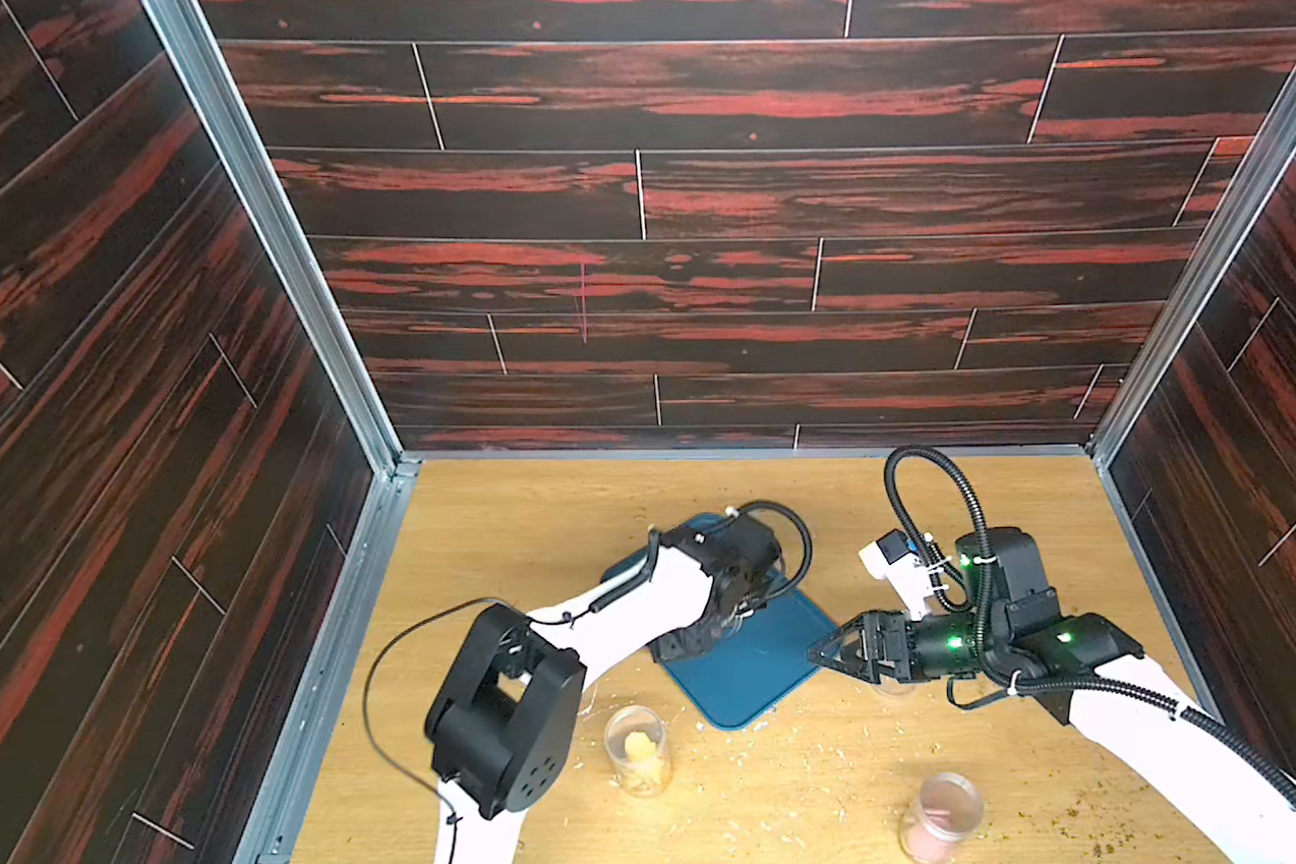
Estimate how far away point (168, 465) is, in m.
0.758
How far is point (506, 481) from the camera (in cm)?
120.8
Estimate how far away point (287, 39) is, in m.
0.784
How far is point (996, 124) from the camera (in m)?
0.843
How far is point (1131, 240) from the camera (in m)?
0.967
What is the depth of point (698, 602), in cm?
66.1
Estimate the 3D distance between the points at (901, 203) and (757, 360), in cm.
29.4
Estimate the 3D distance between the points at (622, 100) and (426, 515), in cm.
65.9
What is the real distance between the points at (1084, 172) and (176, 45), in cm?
101.2
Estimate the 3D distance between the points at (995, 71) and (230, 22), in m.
0.806
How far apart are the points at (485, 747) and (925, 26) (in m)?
0.809
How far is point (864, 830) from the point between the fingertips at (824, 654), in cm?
24.0
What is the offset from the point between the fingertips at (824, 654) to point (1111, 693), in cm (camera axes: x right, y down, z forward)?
16.4, -1.5, -24.4
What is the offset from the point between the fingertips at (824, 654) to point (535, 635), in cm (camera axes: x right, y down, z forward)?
-24.5, -5.3, -22.8
